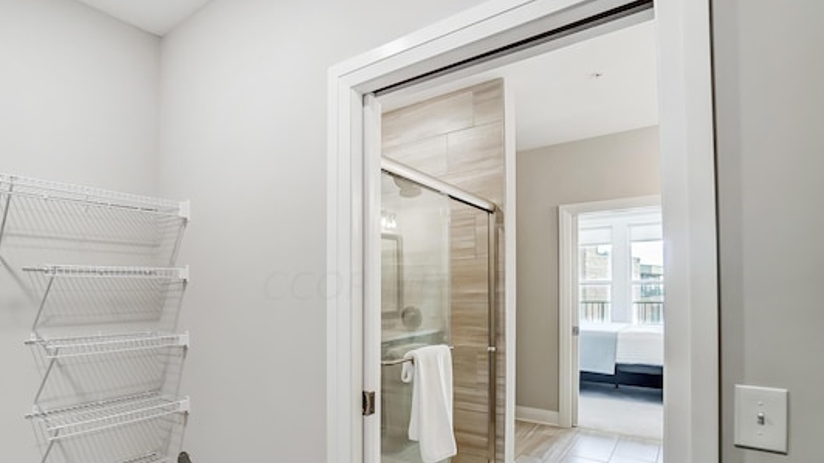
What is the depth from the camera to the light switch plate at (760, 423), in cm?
78.9
